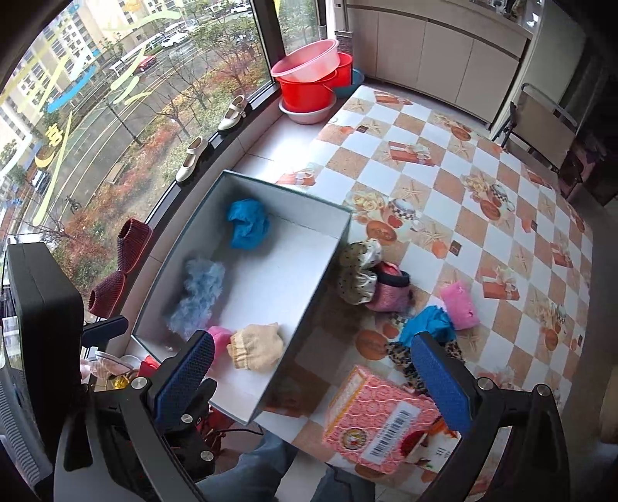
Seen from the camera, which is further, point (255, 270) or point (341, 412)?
point (255, 270)

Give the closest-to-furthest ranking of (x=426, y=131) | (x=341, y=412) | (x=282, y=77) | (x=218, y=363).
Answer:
1. (x=341, y=412)
2. (x=218, y=363)
3. (x=426, y=131)
4. (x=282, y=77)

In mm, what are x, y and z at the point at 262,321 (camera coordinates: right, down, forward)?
(-74, 85, 341)

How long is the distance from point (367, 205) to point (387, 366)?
260 millimetres

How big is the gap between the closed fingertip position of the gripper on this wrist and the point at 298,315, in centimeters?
21.5

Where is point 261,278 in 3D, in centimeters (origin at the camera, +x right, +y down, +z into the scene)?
(-7.7, 2.2, 36.3)

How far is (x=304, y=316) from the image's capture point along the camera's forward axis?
252 mm

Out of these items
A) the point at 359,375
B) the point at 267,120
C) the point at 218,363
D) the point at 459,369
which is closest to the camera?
the point at 459,369

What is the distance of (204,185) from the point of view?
103.4 cm

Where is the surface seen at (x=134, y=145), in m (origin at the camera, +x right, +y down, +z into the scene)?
(-0.823, -0.556, 0.776)

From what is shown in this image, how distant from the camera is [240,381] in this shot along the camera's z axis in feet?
1.023

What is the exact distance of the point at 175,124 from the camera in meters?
0.883

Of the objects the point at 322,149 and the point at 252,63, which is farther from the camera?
the point at 252,63

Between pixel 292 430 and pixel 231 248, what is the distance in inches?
12.03

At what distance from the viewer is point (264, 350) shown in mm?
287

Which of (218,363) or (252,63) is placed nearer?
(218,363)

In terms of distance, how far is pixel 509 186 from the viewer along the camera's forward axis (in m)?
0.368

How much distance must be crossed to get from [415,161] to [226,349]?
1.567ft

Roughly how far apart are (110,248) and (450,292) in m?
1.302

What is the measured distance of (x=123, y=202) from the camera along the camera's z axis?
0.842m

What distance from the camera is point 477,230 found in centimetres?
35.2

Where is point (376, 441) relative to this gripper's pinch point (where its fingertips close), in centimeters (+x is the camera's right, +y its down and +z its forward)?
(5.2, 11.1, 2.3)

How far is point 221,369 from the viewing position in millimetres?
319

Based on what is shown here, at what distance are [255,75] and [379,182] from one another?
4.066 feet

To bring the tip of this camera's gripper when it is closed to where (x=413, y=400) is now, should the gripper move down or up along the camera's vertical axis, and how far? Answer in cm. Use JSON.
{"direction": "down", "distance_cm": 7.7}

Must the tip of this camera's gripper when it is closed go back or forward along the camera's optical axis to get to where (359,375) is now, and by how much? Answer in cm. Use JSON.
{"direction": "forward", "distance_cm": 9.2}

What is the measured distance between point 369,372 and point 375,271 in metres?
0.148
